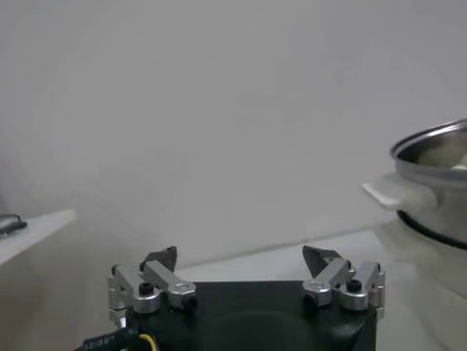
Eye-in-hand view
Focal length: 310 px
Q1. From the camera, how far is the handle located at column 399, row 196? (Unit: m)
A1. 0.301 meters

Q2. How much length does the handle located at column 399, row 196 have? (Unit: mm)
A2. 69 millimeters

